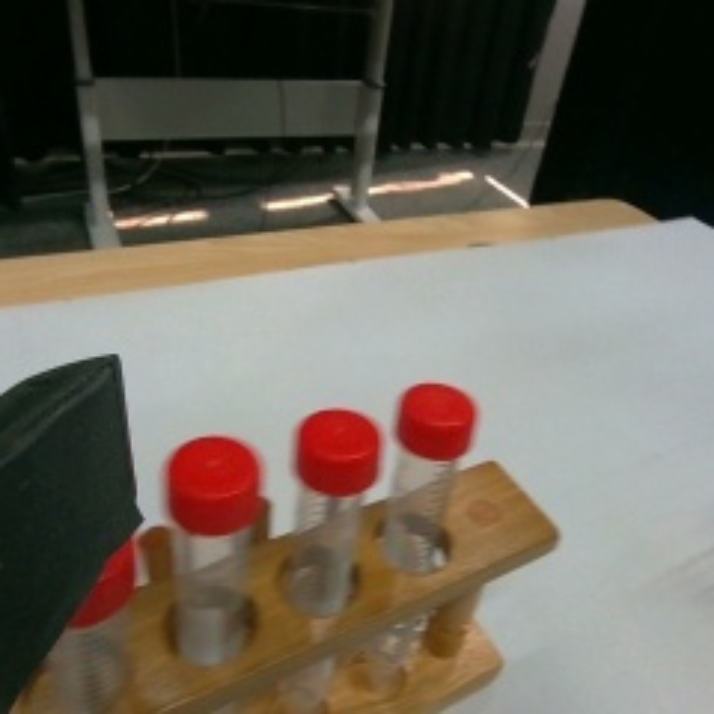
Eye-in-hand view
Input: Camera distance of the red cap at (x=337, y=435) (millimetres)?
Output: 150 mm
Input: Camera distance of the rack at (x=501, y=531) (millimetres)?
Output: 196 mm
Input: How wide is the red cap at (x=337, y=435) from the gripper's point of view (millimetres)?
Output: 18 mm
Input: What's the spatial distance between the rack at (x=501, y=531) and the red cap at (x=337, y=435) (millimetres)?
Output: 74 mm
